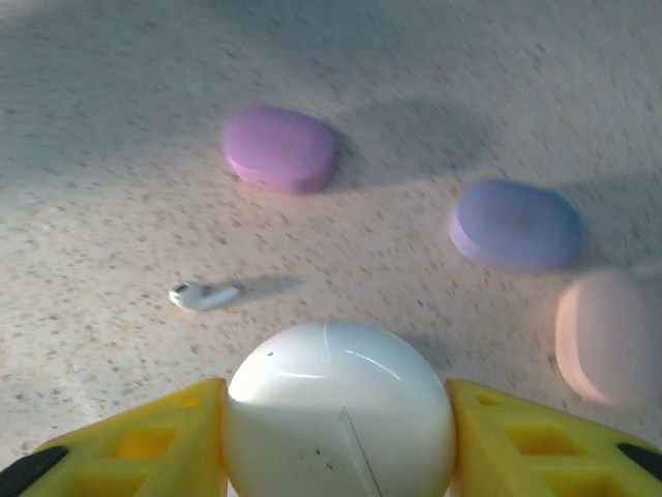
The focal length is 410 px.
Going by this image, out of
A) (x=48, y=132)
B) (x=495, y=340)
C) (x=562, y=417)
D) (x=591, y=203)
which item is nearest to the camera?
(x=562, y=417)

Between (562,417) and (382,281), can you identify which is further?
(382,281)

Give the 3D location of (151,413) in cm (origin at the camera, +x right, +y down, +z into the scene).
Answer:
(-3.3, 3.0, 7.4)

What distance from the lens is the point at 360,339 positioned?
0.08 meters

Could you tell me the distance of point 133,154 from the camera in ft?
0.78

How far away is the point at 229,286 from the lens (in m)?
0.21

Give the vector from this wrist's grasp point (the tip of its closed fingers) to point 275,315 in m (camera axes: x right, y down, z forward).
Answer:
(-0.030, -0.003, 0.111)

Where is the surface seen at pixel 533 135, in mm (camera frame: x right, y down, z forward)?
(116, -68, 233)

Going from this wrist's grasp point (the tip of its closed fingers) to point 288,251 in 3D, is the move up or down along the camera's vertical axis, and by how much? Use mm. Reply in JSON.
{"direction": "up", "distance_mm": 35}

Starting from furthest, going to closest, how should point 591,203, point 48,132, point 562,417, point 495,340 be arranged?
point 48,132 > point 591,203 > point 495,340 > point 562,417

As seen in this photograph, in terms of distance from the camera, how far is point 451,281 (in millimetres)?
207

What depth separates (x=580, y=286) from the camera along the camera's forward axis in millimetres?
181

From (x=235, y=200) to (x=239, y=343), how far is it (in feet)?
0.26

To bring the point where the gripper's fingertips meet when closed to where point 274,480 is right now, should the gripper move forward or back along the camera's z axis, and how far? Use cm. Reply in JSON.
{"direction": "back", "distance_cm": 1.7}

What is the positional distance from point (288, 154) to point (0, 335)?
17.4cm

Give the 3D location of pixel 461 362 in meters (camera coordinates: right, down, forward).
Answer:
(0.062, 0.053, 0.193)

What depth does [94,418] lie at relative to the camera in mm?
191

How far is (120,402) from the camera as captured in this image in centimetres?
19.3

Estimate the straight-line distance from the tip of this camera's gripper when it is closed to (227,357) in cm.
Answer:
11.9

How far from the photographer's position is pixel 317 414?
7.4cm

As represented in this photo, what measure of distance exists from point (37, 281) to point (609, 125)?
13.06 inches

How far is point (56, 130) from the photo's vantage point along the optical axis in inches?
9.68

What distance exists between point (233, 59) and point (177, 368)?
191 millimetres

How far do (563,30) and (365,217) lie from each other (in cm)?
18.4

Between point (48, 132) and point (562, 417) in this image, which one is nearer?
point (562, 417)

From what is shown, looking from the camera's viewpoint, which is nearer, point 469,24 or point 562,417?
point 562,417

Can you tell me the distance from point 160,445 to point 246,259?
147mm
